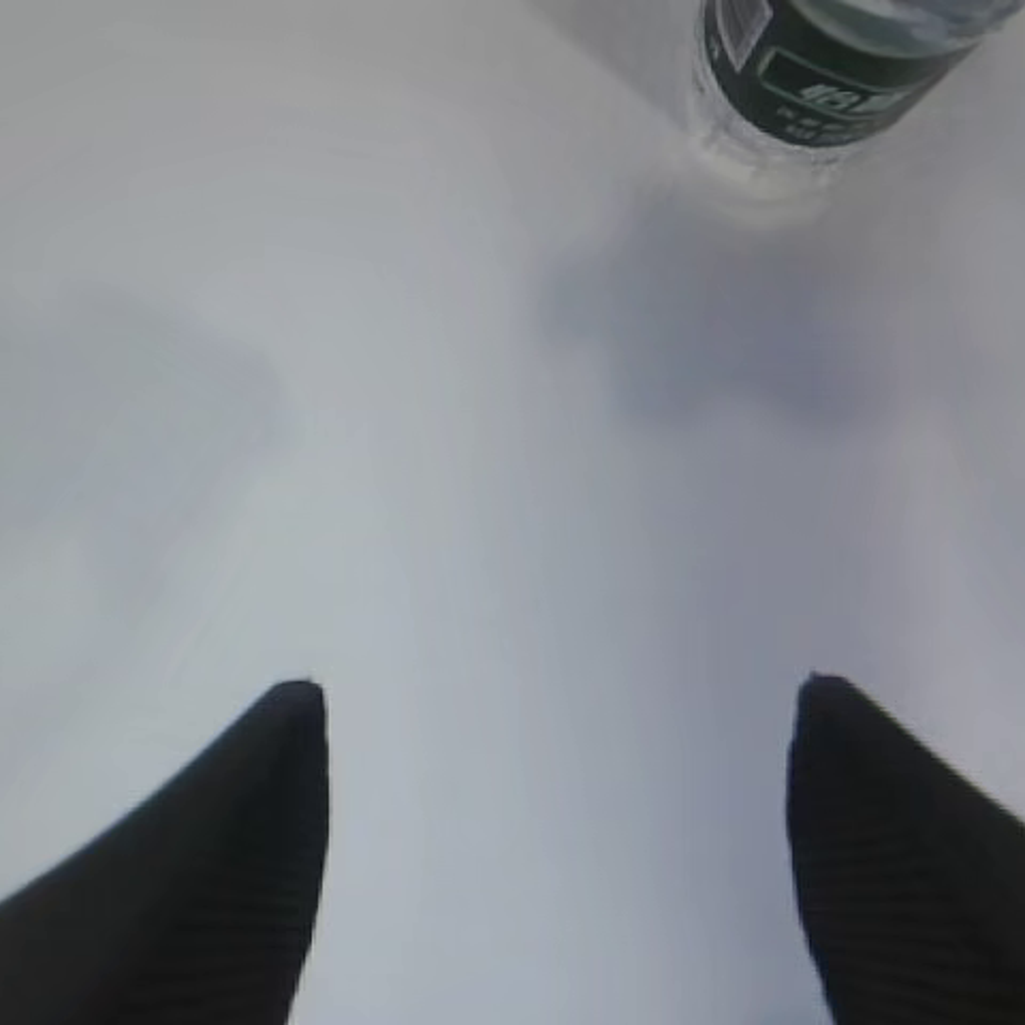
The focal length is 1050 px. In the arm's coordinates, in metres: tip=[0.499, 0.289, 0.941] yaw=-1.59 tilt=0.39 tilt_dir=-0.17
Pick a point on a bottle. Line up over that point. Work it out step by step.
Bottle: pixel (801, 80)
Spot straight below the gripper: (511, 610)
Error right in the image ~ 0.057 m
Error up in the image ~ 0.117 m
Image right, in the arm's axes = (cos(yaw), sin(yaw)) = (cos(-1.59), sin(-1.59)) = (-0.019, -1.000)
Image up, in the arm's axes = (-sin(yaw), cos(yaw)) = (1.000, -0.019)
Move = error right * image right + error up * image up = 0.057 * (-0.019, -1.000) + 0.117 * (1.000, -0.019) = (0.116, -0.059) m
Goal = tip + move = (0.499, 0.289) + (0.116, -0.059) = (0.615, 0.230) m
Distance to move = sqrt(0.116**2 + (-0.059)**2) = 0.130 m
Lined up before the move (within 0.02 m)? 0.130 >= 0.02, so no
